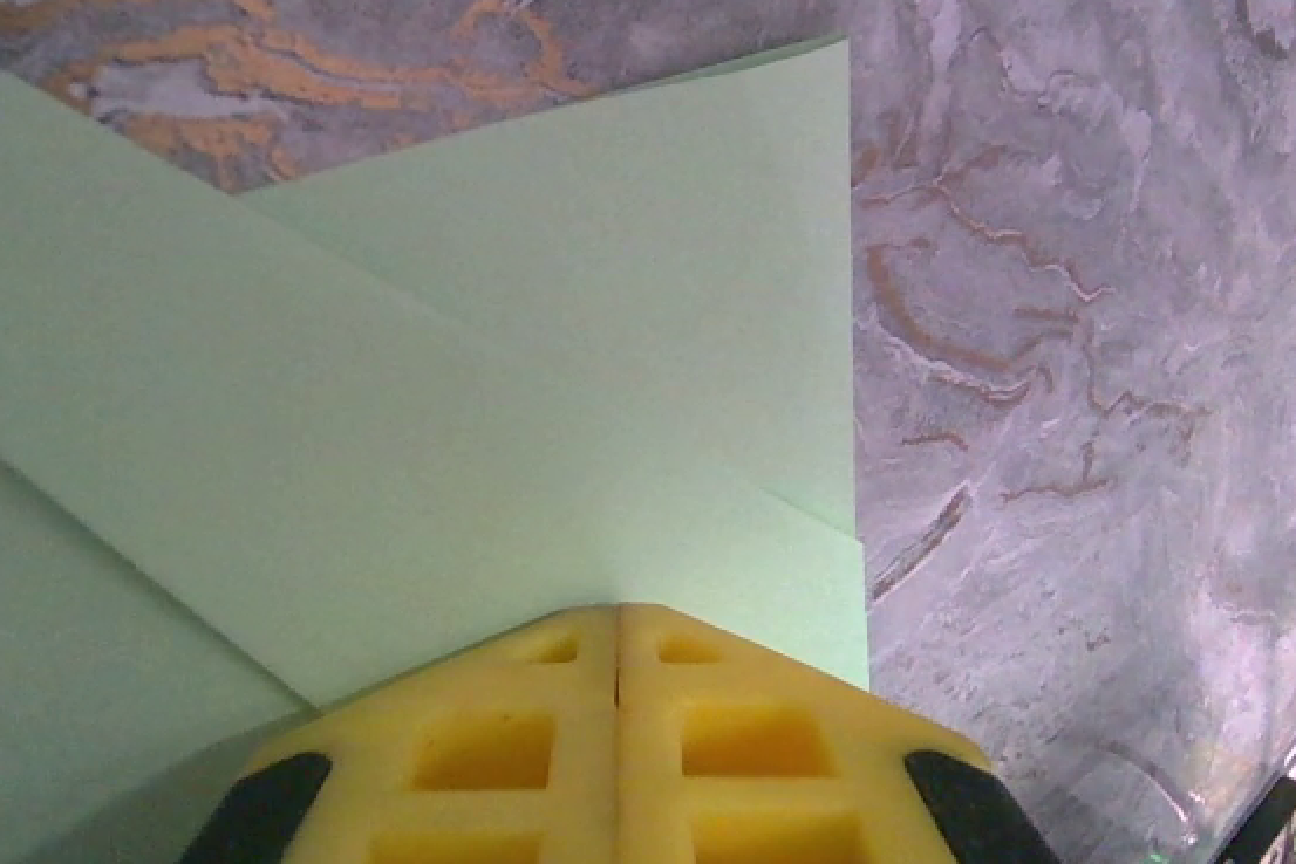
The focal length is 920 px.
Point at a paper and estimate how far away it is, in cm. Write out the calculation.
Location: (359, 488)
Edges: (264, 665), (449, 323)
Size in the image = sqrt((449 - 264)^2 + (665 - 323)^2) = 389 px
Physical size ≈ 2.9 cm
Distance = focal length * physical size / size in the image = 920 * 2.9 / 389 = 6.9 cm
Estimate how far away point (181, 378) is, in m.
0.06
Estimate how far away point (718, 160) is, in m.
0.09
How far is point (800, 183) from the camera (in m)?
0.10
